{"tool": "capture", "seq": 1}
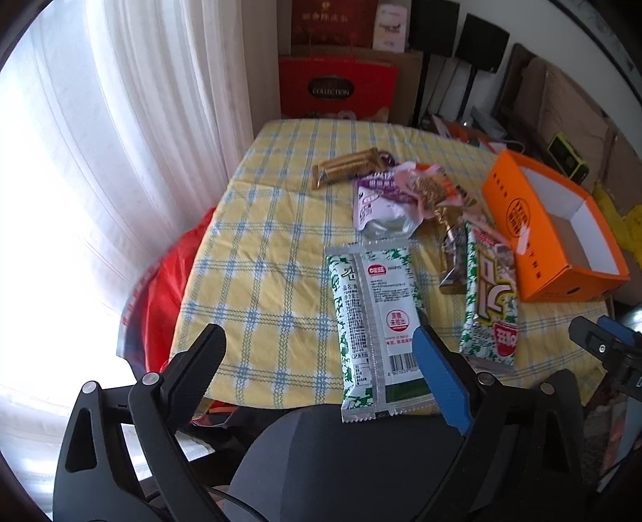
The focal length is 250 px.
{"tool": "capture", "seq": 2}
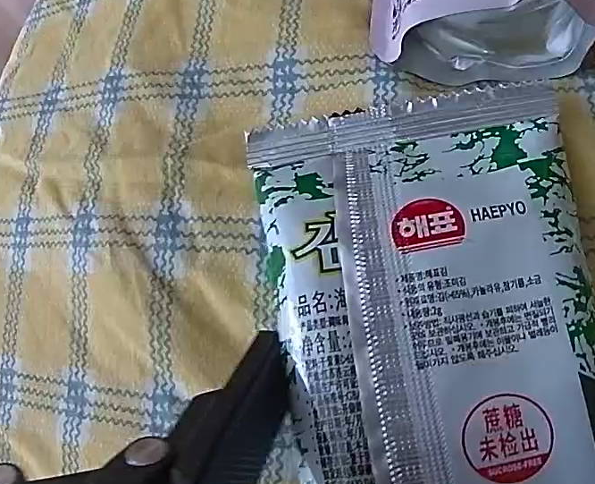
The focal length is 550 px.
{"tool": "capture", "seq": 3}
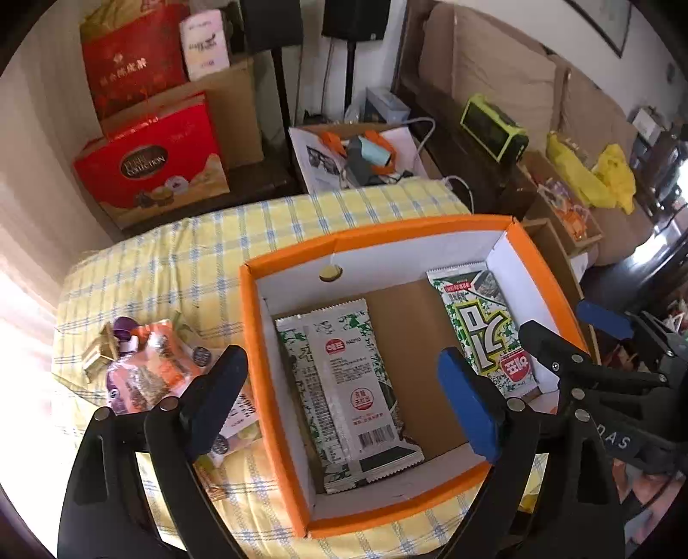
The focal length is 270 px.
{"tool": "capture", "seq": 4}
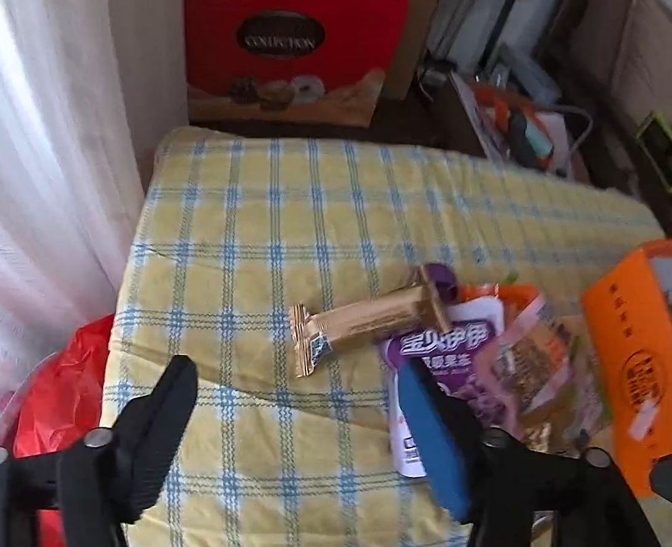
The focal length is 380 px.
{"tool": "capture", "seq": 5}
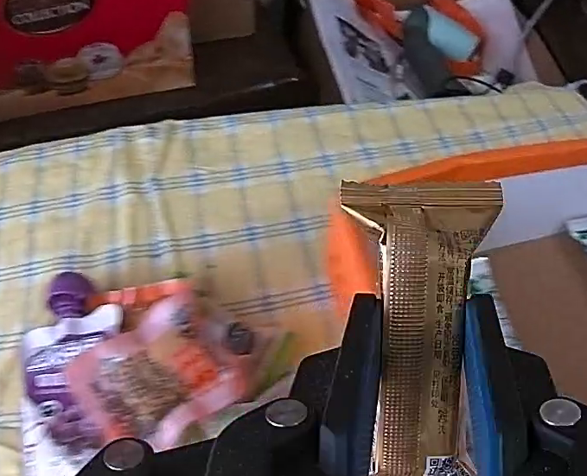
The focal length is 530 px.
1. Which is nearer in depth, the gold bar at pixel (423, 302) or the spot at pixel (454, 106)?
The gold bar at pixel (423, 302), I think.
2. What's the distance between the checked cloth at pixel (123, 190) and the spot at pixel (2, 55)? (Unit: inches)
Around 14 inches, point to point.
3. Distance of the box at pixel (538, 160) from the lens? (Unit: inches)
Close to 11 inches.
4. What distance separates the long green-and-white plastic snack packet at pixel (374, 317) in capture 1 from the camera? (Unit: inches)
Close to 7 inches.
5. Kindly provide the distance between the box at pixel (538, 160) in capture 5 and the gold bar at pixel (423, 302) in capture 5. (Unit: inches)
~8 inches
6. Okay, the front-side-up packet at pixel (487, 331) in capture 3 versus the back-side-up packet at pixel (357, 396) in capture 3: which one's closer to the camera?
The back-side-up packet, I think.
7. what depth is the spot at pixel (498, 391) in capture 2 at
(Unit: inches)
4 inches.
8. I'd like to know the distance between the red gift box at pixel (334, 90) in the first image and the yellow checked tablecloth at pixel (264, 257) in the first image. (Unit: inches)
~21 inches
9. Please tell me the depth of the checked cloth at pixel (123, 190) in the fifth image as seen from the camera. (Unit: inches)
Maybe 13 inches.
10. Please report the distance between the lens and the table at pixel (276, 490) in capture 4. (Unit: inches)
Looks like 6 inches.
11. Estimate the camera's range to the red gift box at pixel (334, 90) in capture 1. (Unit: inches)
It's about 21 inches away.
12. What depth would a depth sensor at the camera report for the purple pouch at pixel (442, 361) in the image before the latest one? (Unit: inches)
Roughly 8 inches from the viewpoint.
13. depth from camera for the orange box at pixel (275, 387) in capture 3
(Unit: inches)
Depth: 6 inches.
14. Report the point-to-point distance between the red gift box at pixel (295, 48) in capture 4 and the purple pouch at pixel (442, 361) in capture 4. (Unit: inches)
roughly 17 inches
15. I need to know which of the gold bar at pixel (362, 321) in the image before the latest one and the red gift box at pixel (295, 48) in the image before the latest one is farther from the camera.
Probably the red gift box.
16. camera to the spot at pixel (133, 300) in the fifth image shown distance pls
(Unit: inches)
11 inches from the camera.
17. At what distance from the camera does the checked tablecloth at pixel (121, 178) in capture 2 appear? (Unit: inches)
Looks like 6 inches.
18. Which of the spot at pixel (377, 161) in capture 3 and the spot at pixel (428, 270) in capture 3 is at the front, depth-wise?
The spot at pixel (428, 270) in capture 3, by the look of it.
